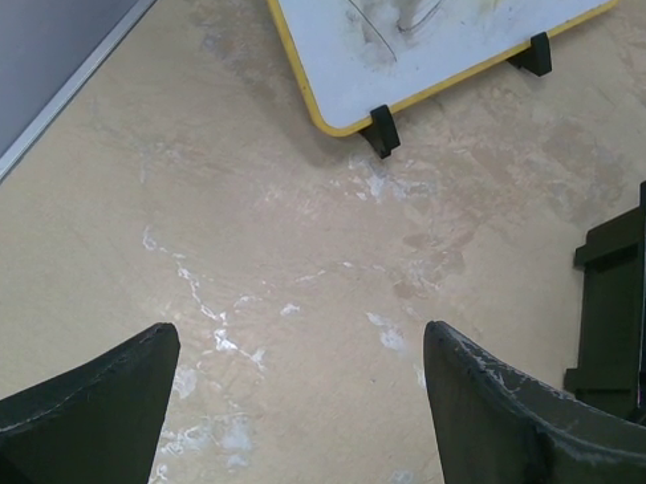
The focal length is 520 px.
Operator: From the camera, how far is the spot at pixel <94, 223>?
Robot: roughly 35.6 cm
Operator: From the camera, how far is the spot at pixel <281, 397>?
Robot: roughly 33.8 cm
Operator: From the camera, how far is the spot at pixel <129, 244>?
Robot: roughly 35.5 cm
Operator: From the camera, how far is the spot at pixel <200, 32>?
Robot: roughly 40.4 cm
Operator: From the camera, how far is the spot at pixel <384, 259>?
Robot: roughly 37.0 cm
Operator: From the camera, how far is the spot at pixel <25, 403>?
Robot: roughly 8.5 cm
